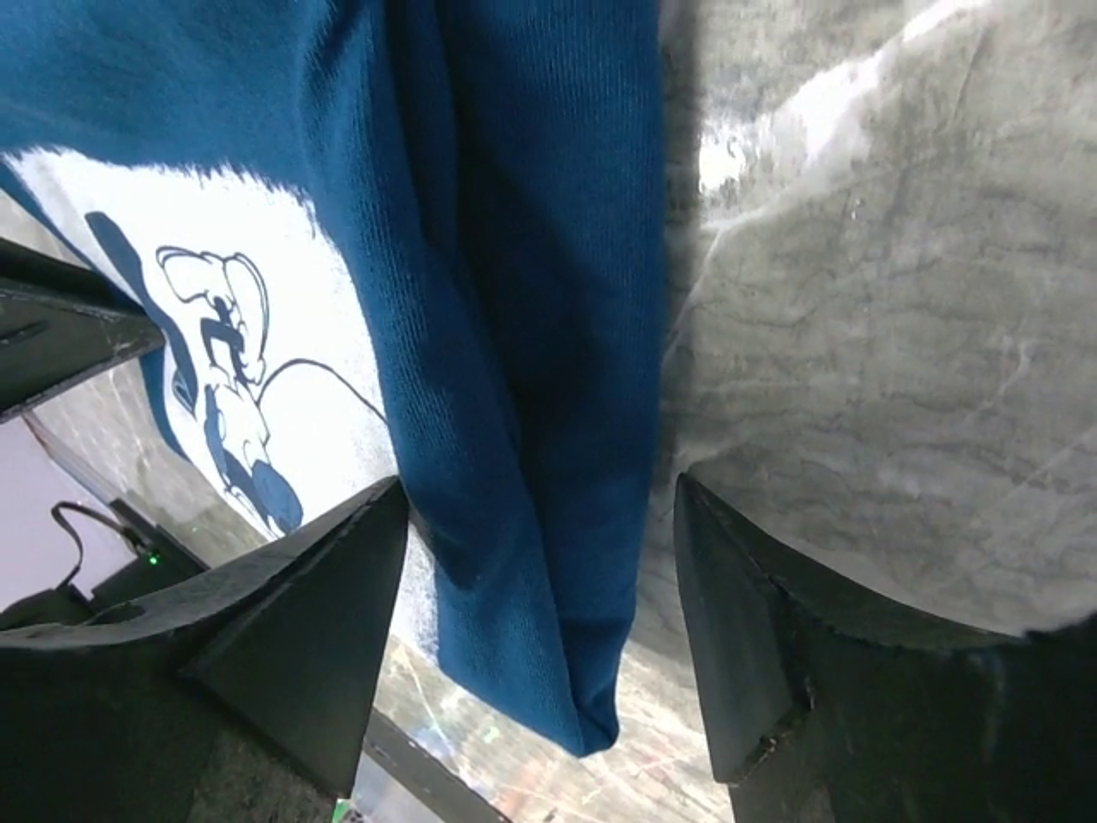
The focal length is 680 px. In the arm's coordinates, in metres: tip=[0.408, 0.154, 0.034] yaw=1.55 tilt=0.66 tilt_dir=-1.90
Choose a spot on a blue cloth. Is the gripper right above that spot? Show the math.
Blue cloth: at (467, 146)
Where the gripper would land: (538, 491)
Offset right in the picture ≈ -0.007 m
Offset up in the picture ≈ 0.075 m
Picture right, in the arm's axes = (cos(yaw), sin(yaw)) = (cos(1.55), sin(1.55)) = (0.021, 1.000)
Picture up, in the arm's axes = (-sin(yaw), cos(yaw)) = (-1.000, 0.021)
Move = offset right * picture right + offset up * picture up = -0.007 * (0.021, 1.000) + 0.075 * (-1.000, 0.021) = (-0.075, -0.005) m
Goal = tip + move = (0.408, 0.154) + (-0.075, -0.005) = (0.333, 0.149) m
Distance to move = sqrt((-0.075)^2 + (-0.005)^2) = 0.075 m
Lined up (within 0.02 m)? 0.075 >= 0.02, so no
